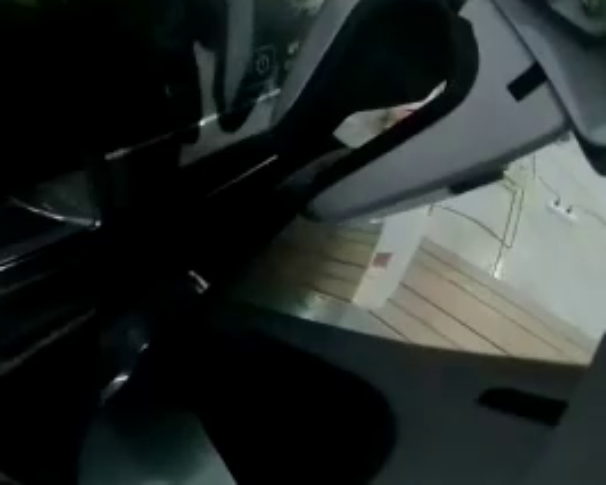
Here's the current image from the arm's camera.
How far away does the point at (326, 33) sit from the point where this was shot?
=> 0.132 metres.
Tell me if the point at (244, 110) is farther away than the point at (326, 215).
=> Yes.
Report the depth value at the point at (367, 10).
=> 0.126 metres.
